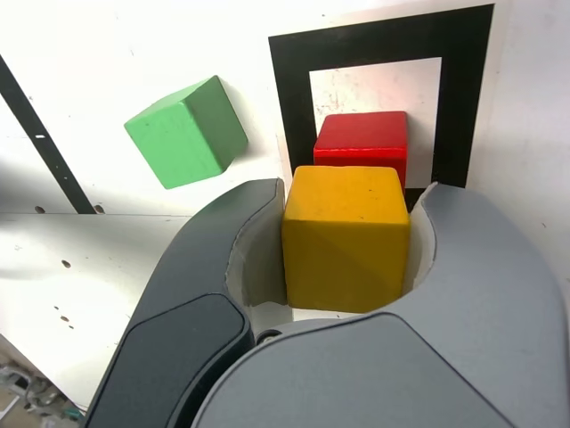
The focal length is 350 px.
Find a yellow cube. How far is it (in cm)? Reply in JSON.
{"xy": [345, 227], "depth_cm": 10.5}
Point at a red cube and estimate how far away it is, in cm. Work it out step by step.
Position in the image: (359, 138)
Opposite edges: (313, 151), (406, 151)
Size in pixels = 406 - 313 = 93 px
Real size ~ 3.9 cm
Distance from the camera = focal length * real size / size in pixels = 350 * 3.9 / 93 = 14.7 cm
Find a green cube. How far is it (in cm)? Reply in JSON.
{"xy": [189, 135], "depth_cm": 16.7}
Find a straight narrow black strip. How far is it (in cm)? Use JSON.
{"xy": [14, 97], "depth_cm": 22.9}
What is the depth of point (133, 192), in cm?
25.6
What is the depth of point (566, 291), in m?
0.217
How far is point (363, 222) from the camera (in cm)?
10.3
